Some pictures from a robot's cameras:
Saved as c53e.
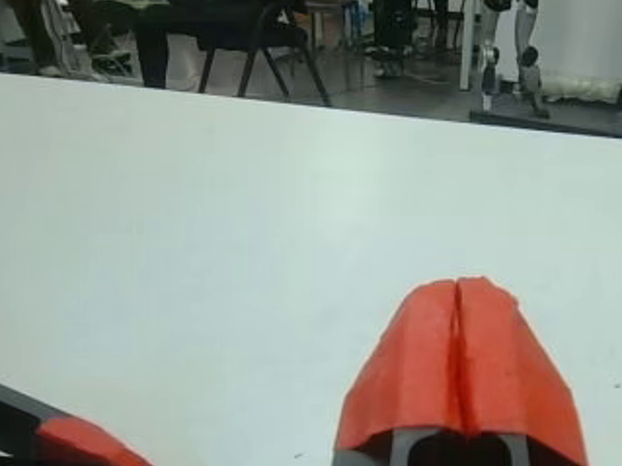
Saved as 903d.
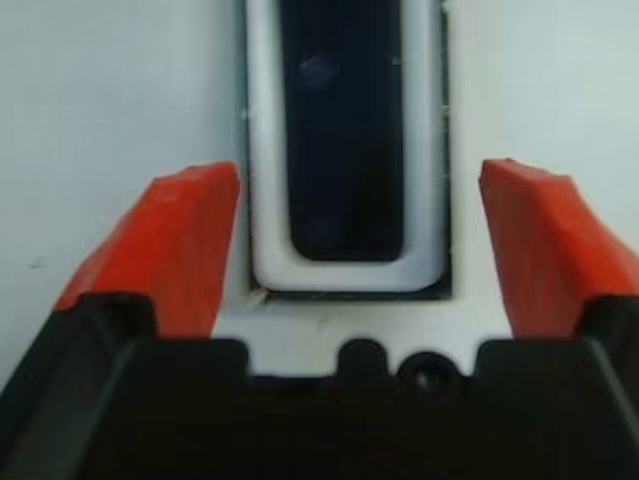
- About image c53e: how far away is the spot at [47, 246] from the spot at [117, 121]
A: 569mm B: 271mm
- B
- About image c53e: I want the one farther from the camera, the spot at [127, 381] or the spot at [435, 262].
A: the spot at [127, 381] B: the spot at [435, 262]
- B
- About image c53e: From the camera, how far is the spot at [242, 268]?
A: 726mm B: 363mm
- B
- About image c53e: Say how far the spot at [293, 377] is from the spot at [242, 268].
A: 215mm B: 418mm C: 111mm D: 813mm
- C
